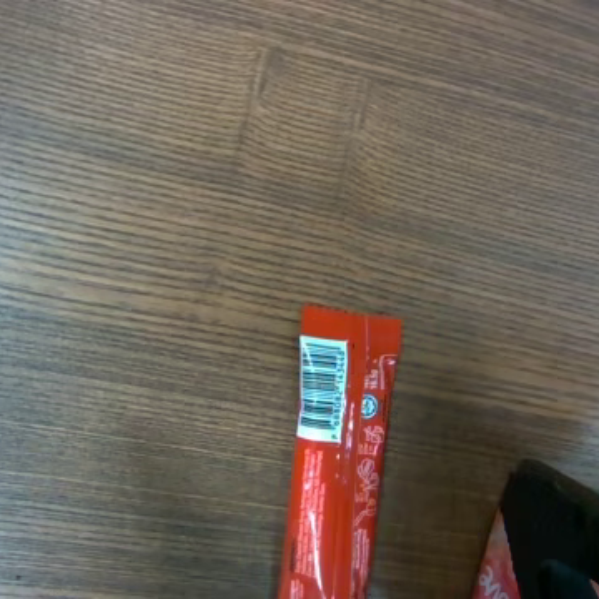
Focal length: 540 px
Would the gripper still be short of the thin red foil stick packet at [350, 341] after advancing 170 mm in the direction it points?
no
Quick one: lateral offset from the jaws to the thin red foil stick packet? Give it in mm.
37 mm right
